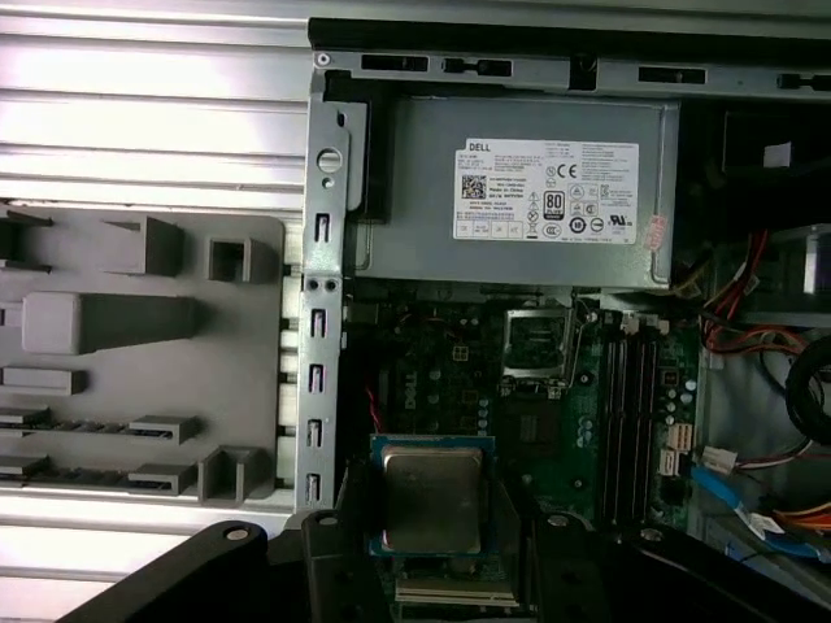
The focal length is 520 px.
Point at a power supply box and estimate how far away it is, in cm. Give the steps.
Position in the image: (520, 195)
Opposite edges: (388, 184), (675, 196)
Size in pixels = sqrt((675 - 388)^2 + (196 - 184)^2) = 287 px
True size: about 12.1 cm
Distance from the camera = focal length * true size / size in pixels = 520 * 12.1 / 287 = 21.9 cm
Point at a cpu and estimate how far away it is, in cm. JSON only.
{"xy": [431, 496], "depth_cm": 15.3}
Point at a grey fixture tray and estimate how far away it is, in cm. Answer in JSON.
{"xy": [131, 365], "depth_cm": 37.5}
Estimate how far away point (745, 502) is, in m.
0.369
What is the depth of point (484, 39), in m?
0.204
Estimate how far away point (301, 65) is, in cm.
37.3
